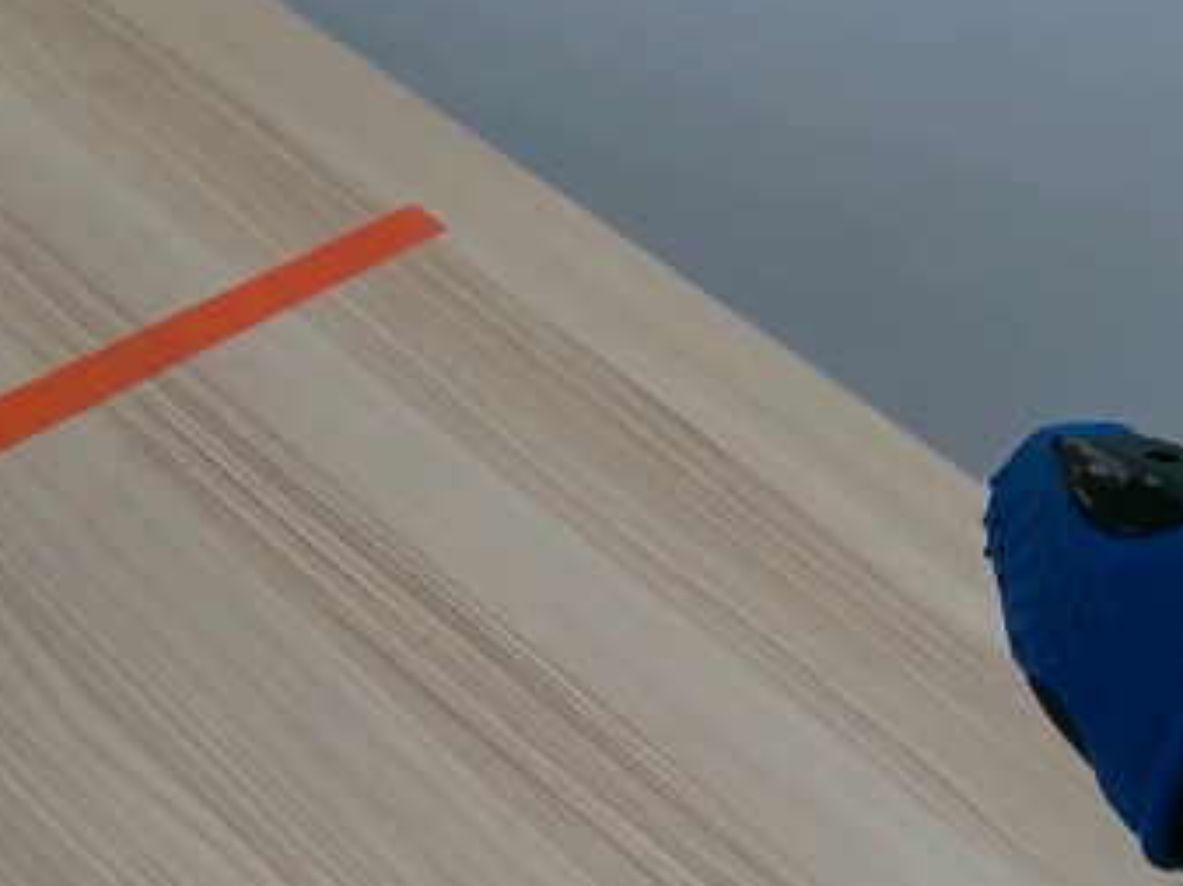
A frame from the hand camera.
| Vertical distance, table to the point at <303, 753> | 0 cm |
